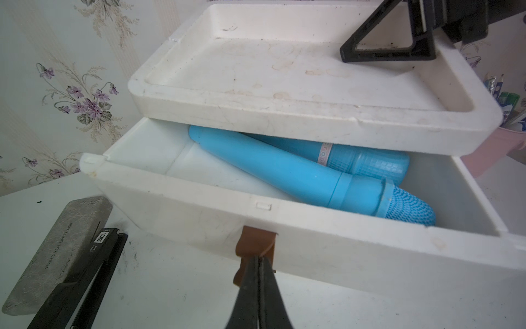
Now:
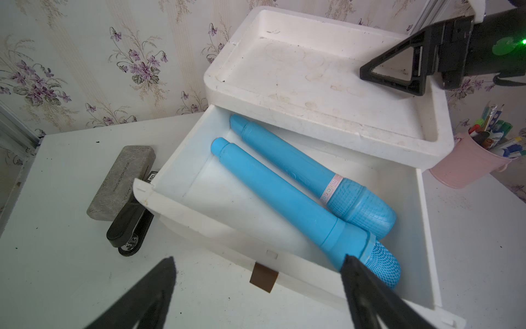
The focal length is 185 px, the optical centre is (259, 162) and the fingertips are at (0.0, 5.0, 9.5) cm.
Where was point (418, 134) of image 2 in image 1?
[438, 108]
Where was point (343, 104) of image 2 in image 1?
[325, 89]
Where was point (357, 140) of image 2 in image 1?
[356, 129]
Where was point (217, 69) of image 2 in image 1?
[149, 70]
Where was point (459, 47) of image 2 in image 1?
out of view
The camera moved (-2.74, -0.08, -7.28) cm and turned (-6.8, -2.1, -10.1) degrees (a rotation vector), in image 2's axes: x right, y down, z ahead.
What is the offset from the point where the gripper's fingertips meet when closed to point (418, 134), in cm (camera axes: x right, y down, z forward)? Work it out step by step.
Match in image 1: (438, 108)
Lens distortion: small
With the camera's turn undone = (438, 108) rotated by (6.8, 2.1, 10.1) degrees = (467, 117)
Disparity in x = 467 − 418 = 49 px
Pixels from centre = 467 − 259 = 208 px
Depth = (focal length × move right − pixels from centre × move ahead) ÷ disparity = (185 × (-2.74) − 208 × (-7.28)) ÷ 49 = (-506.9 − (-1514.24)) ÷ 49 = 1007.34 ÷ 49 = 20.6 cm
Right of the camera ≈ 17.7 cm
Down from the camera ≈ -2.9 cm
From the fingertips = (right, down, depth) − fingertips = (17.7, -2.9, 20.6) − (0.0, 5.0, 9.5) = (17.7, -7.9, 11.1) cm
Between the fingers? no
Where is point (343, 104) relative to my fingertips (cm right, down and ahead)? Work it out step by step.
Match in image 1: (325, 89)
Lens distortion: small
With the camera's turn undone = (325, 89) rotated by (6.8, 2.1, 10.1) degrees = (351, 76)
Disparity in y = 76 − 104 = -28 px
Pixels from centre = 76 − 162 = -86 px
Depth = (focal length × move down − pixels from centre × move ahead) ÷ disparity = (185 × (-0.08) − (-86) × (-7.28)) ÷ (-28) = (-14.8 − 626.08) ÷ (-28) = -640.88 ÷ (-28) = 22.9 cm
Right of the camera ≈ 10.4 cm
Down from the camera ≈ -6.6 cm
From the fingertips = (right, down, depth) − fingertips = (10.4, -6.6, 22.9) − (0.0, 5.0, 9.5) = (10.4, -11.6, 13.4) cm
Between the fingers? no
